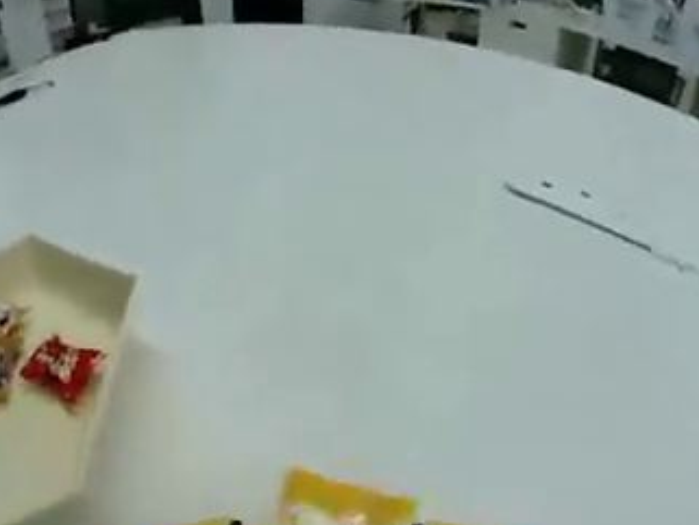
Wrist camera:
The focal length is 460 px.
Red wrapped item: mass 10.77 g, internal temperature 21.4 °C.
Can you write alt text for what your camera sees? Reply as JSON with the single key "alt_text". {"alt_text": "A large white table with a cream box of wrapped items at the left and a yellow packet at the bottom edge."}
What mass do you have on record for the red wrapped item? 10.77 g
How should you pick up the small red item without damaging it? Grip it gently, so that you don't crush it or tear its wrapper.
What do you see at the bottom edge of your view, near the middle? A yellow packet
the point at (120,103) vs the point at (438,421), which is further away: The point at (120,103).
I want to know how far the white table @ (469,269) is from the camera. 27.1 centimeters.
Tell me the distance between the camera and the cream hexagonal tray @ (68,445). 16.6 centimeters.
